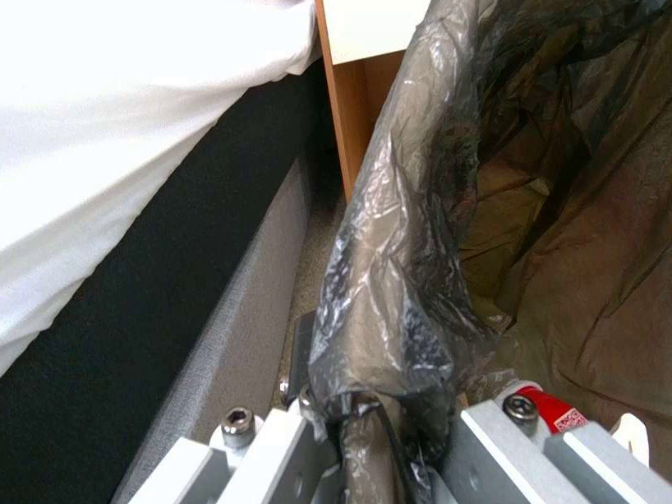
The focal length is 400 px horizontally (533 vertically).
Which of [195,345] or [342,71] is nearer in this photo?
[195,345]

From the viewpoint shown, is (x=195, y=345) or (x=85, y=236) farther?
(x=195, y=345)

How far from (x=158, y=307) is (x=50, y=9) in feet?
0.56

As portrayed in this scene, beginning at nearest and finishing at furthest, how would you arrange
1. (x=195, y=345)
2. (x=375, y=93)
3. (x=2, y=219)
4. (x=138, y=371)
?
(x=2, y=219), (x=138, y=371), (x=195, y=345), (x=375, y=93)

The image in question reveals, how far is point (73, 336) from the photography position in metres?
0.24

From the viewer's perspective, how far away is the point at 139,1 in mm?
305

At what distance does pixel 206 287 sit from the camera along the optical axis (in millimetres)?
386

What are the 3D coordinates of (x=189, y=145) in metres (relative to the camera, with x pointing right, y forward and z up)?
(-0.130, 0.351, 0.070)

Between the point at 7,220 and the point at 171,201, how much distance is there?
14.0cm

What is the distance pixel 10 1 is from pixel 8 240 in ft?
0.33

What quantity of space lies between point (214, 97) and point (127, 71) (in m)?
0.10

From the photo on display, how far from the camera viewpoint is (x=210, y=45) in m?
0.38

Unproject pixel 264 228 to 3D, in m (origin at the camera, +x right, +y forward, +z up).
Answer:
(-0.093, 0.519, 0.022)

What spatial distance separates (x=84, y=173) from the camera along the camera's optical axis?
0.814ft

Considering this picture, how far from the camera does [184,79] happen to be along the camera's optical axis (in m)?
0.34

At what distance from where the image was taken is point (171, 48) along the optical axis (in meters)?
0.33

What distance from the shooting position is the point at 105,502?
10.47 inches

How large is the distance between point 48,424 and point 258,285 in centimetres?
26.2

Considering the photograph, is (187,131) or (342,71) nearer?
(187,131)

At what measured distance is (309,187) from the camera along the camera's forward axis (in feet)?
2.68

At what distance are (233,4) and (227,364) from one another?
0.28 m

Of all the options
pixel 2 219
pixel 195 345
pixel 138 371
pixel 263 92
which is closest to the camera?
pixel 2 219

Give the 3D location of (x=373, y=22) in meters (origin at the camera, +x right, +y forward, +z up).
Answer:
(0.060, 0.657, 0.279)
